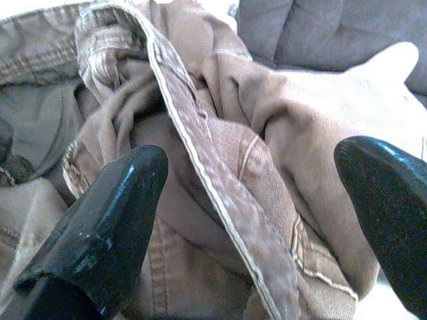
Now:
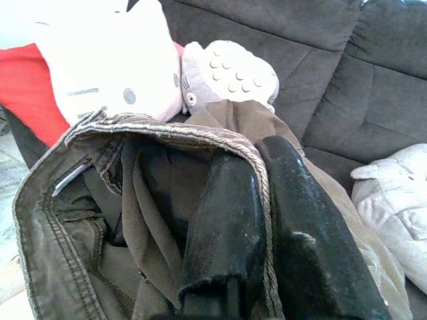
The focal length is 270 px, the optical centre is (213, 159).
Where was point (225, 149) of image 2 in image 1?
moved
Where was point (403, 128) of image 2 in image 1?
[381, 27]
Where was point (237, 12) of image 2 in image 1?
out of view
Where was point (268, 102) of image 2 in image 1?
[228, 14]
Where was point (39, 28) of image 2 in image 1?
out of view
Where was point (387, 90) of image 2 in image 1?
out of view
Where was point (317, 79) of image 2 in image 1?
out of view
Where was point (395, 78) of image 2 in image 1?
out of view
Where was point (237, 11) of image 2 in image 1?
out of view
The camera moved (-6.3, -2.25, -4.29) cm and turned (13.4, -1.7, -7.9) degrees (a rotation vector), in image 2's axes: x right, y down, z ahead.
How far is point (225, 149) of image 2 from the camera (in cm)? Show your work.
In image 1: it moved, so can't triangulate
Estimated depth: about 7.3 cm
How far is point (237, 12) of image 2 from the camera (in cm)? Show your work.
In image 1: out of view, so can't triangulate
Estimated depth: about 90.8 cm
